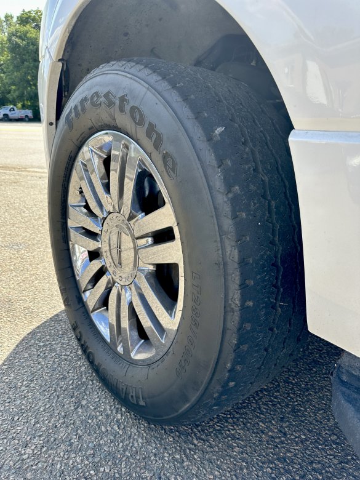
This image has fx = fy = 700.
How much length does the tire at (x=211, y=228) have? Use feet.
Around 2.4 ft
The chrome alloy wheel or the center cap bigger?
The chrome alloy wheel
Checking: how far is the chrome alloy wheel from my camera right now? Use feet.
Around 5.6 ft
